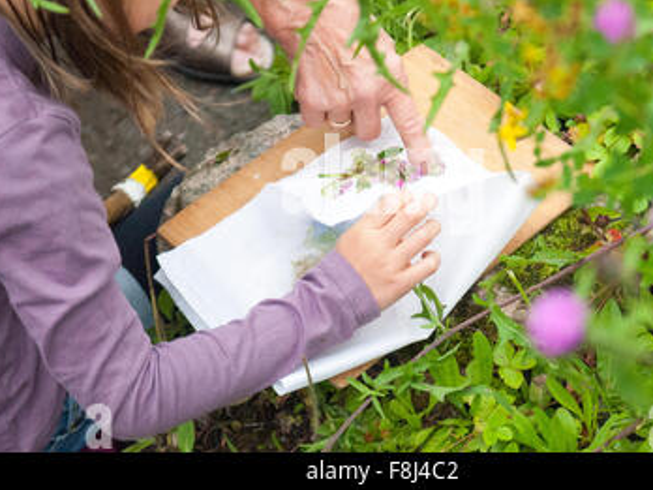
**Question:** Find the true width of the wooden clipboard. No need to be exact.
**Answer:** Around 31 cm, I'd say.

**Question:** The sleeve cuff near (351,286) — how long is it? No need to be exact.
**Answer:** close to 7 cm

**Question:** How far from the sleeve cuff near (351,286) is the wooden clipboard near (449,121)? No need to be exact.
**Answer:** It's about 25 cm.

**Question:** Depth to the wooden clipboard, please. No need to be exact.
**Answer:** Maybe 118 cm.

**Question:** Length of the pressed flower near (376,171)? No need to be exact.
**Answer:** 12 cm or so.

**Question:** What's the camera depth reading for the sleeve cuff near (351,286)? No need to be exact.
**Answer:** Approximately 100 cm.

